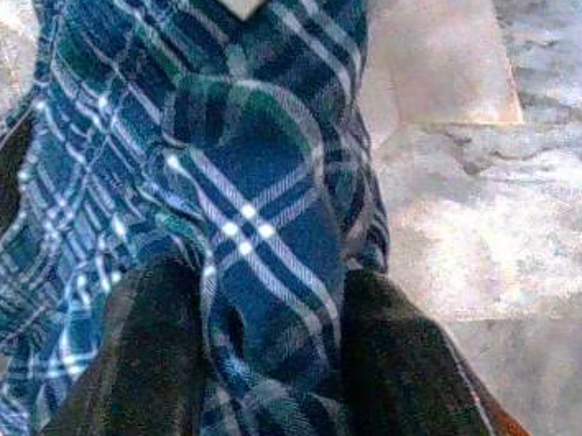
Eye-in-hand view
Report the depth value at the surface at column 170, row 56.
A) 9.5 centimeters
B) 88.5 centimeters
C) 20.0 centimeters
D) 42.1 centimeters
A) 9.5 centimeters
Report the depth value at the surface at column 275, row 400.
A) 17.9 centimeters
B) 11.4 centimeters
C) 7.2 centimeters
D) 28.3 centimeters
C) 7.2 centimeters
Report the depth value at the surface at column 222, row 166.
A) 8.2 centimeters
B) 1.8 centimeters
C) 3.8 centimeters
A) 8.2 centimeters
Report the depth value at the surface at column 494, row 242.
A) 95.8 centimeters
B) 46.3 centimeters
A) 95.8 centimeters
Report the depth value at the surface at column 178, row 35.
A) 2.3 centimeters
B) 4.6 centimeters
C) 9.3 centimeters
C) 9.3 centimeters
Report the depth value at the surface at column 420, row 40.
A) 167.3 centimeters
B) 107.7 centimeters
B) 107.7 centimeters
